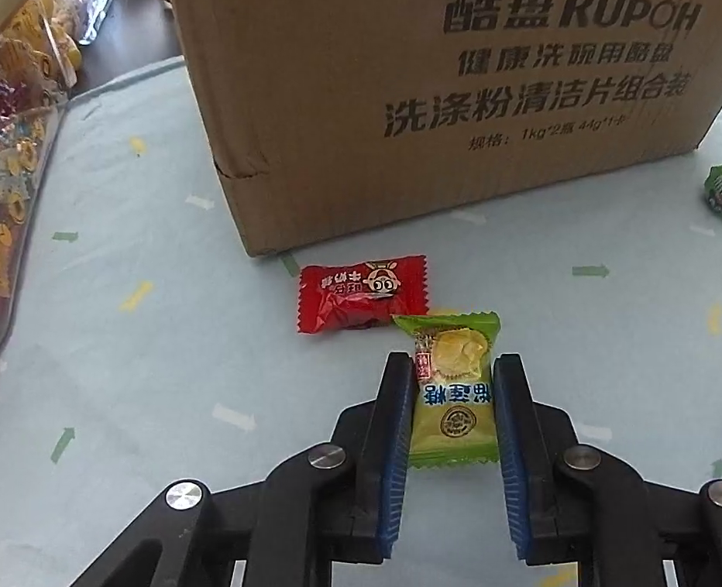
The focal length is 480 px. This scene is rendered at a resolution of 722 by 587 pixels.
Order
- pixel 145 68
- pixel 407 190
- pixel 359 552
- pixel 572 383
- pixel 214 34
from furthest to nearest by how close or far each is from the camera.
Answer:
pixel 145 68 > pixel 407 190 > pixel 572 383 > pixel 214 34 > pixel 359 552

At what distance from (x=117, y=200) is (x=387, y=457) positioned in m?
0.18

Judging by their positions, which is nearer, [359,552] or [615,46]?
[359,552]

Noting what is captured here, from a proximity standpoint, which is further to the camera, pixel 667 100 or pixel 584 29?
pixel 667 100

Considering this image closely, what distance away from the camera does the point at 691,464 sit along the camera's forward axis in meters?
0.12

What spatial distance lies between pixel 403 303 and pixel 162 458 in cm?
9.4

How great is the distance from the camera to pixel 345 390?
148 millimetres

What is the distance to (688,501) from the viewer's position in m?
0.06

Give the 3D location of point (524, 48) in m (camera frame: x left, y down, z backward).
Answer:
(-0.046, -0.072, -0.120)

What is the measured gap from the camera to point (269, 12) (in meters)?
0.10

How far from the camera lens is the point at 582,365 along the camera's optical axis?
146 millimetres

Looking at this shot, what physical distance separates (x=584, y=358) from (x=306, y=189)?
108 millimetres

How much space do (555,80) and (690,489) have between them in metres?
0.14

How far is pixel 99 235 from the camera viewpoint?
187 mm

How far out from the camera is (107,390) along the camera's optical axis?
15.1 centimetres

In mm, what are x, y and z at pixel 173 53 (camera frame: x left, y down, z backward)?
(133, -154, -273)

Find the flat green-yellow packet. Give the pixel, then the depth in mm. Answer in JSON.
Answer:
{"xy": [449, 385], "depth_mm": 110}

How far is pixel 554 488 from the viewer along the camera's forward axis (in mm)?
69
